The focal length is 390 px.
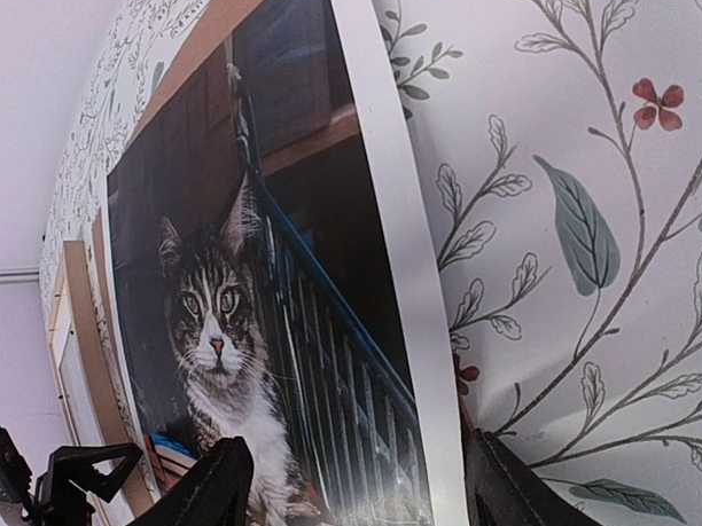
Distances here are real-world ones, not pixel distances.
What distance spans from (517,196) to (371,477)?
101 millimetres

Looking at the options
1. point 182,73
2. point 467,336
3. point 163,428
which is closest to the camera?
point 467,336

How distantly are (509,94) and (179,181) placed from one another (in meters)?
0.17

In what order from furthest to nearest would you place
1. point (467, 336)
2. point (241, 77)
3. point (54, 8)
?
1. point (54, 8)
2. point (241, 77)
3. point (467, 336)

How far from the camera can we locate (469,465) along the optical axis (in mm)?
95

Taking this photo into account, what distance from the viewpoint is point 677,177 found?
0.212 feet

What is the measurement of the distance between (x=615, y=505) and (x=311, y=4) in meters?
0.19

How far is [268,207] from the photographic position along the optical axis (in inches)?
5.72

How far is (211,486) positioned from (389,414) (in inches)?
2.35

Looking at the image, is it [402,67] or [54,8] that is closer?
[402,67]

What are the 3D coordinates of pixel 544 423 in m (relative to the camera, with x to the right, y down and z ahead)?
(0.050, 0.042, 0.087)

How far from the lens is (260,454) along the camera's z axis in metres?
0.16

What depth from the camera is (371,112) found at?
113 mm

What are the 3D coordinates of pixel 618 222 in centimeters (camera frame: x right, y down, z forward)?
(6.1, -0.9, 7.5)

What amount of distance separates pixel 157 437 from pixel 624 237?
11.86 inches

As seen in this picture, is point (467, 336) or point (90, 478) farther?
point (90, 478)

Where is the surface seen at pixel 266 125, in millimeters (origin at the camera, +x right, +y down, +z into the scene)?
(-33, -54, 145)

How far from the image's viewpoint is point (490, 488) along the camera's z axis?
0.255 feet

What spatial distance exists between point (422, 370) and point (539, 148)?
0.221 feet

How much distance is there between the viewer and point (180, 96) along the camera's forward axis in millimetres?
197

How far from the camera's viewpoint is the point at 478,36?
0.09 meters

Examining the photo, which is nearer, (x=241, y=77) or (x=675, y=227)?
(x=675, y=227)

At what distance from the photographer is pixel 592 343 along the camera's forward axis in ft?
0.26
